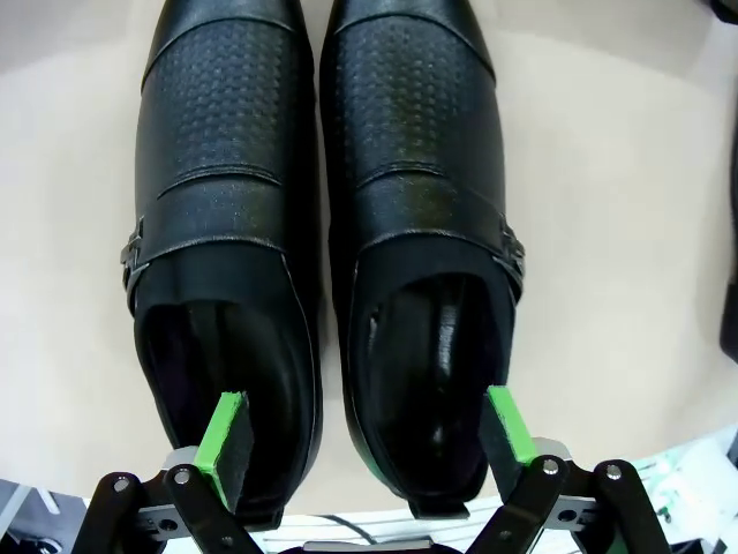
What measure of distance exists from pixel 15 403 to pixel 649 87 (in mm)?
496

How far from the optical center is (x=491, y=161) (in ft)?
0.524

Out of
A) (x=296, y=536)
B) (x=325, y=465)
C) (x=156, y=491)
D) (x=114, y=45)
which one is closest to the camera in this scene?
(x=156, y=491)

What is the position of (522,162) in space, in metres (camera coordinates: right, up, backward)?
(0.087, 0.068, -0.217)

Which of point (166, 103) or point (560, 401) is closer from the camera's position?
point (166, 103)

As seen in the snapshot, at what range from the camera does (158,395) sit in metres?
0.142

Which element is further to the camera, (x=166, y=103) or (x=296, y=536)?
(x=296, y=536)

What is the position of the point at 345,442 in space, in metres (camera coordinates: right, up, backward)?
(-0.014, -0.101, -0.254)

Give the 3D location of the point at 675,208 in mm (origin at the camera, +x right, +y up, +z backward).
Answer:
(219, 53, -239)

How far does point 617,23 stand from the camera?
0.649ft

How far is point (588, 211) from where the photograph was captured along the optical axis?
231mm

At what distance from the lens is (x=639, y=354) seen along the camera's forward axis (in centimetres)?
26.9

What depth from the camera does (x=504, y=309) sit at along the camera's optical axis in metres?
0.138

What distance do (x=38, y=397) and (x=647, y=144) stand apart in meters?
0.448

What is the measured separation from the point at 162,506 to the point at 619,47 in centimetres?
31.8

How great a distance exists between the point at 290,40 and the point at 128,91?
0.326 ft

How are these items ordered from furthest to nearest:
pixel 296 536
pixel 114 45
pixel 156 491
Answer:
pixel 296 536, pixel 114 45, pixel 156 491

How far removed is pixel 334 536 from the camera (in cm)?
46.2

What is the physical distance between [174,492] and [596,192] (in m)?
0.259

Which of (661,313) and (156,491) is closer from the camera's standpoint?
(156,491)

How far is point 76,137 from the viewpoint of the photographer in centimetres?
18.1

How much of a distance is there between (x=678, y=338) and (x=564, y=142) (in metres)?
0.194

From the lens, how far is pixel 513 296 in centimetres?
14.6
